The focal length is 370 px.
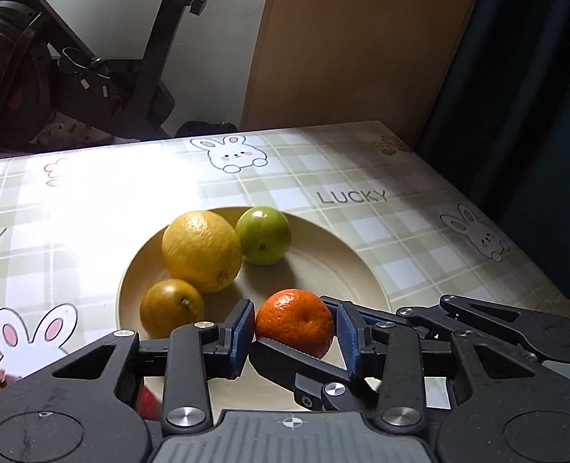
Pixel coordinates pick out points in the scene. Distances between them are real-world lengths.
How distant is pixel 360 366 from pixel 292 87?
53.7 cm

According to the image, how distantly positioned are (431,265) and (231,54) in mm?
1093

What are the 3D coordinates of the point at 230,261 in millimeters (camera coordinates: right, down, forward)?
(-37, 20, 243)

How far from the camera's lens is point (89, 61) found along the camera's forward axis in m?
0.689

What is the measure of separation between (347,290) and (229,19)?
110.1 cm

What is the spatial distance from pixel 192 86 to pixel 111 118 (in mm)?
375

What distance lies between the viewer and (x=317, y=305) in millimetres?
145

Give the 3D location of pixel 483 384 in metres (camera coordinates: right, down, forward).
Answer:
(0.044, 0.034, 0.067)

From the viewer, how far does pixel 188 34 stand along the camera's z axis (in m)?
1.078

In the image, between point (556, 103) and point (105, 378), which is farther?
point (556, 103)

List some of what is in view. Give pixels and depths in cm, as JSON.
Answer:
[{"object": "bright orange tangerine", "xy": [295, 322], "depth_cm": 13.9}, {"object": "small dull-orange fruit", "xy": [171, 307], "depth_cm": 20.9}, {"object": "large yellow citrus", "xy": [202, 250], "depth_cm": 23.5}, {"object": "cream plate", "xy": [350, 264], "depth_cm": 29.9}, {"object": "smooth green fruit", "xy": [263, 235], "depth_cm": 27.7}]

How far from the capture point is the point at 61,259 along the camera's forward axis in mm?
260

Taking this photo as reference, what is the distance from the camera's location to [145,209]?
32.4 centimetres

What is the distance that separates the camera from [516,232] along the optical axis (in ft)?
1.458

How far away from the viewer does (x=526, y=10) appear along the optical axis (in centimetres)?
37.8

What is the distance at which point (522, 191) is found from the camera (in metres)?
0.430

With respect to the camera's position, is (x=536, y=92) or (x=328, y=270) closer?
(x=328, y=270)
